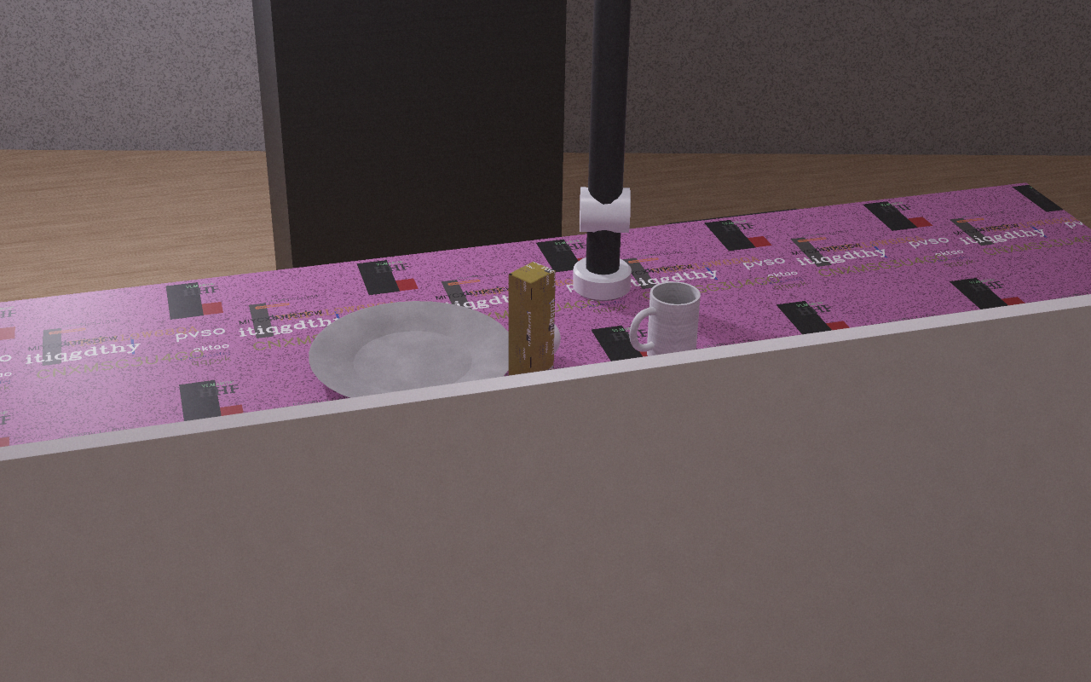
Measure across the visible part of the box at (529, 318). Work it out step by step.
True span ≈ 5.6 cm
Endpoints: (508, 318), (554, 318)
Span in the image = 554 - 508 = 46 px
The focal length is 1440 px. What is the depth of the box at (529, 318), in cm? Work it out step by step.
Distance = focal length * true span / span in the image = 1440 * 5.6 / 46 = 175.3 cm
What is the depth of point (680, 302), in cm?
191.0
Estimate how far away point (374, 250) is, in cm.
324.6
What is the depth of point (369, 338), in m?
1.930
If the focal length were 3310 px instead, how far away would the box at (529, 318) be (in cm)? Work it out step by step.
Distance = focal length * true span / span in the image = 3310 * 5.6 / 46 = 403.0 cm
